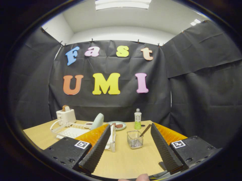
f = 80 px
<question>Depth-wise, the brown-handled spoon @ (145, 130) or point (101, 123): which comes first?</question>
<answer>brown-handled spoon @ (145, 130)</answer>
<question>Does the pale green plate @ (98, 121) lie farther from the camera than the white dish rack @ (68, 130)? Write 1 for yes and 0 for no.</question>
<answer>0</answer>
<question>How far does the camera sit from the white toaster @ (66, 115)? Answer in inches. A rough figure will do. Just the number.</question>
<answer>23</answer>
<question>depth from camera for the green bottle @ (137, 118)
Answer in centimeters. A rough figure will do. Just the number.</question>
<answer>63</answer>
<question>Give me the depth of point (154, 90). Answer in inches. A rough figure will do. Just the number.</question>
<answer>41</answer>
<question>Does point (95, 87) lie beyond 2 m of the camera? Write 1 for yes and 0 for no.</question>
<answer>0</answer>
